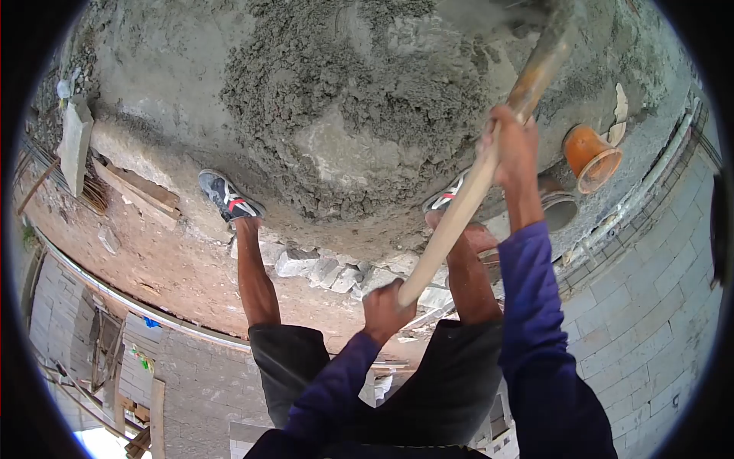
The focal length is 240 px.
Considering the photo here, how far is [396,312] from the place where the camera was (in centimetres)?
37.8

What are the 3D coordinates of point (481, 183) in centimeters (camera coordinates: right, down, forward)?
(15.1, -6.0, 29.5)

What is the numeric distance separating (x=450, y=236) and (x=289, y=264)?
41.74 inches

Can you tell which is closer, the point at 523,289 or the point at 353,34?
the point at 523,289

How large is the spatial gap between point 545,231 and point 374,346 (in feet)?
1.082

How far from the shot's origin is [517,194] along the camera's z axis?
25.4cm

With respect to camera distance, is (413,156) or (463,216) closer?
(463,216)

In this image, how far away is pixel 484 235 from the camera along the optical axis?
0.862 metres

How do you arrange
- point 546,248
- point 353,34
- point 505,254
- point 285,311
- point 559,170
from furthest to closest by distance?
point 285,311 > point 559,170 > point 353,34 > point 505,254 > point 546,248

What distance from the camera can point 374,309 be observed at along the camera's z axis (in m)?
0.390

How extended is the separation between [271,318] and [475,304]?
491 mm

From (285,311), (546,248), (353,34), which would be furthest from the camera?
(285,311)

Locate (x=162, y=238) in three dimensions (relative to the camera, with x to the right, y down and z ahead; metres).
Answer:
(-1.326, 0.070, 1.054)

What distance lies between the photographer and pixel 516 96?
236 millimetres

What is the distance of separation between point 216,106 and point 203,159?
181 millimetres

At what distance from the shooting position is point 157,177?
0.568 metres

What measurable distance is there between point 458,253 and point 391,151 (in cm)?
32.3

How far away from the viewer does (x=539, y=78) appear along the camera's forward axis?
0.210m

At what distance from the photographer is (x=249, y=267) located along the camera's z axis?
22.31 inches

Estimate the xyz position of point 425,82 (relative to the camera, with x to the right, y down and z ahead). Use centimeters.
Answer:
(12.2, -32.4, 44.3)

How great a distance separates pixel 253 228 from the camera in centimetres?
68.6

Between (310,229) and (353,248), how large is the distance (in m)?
0.210

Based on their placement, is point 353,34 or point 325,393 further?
point 353,34
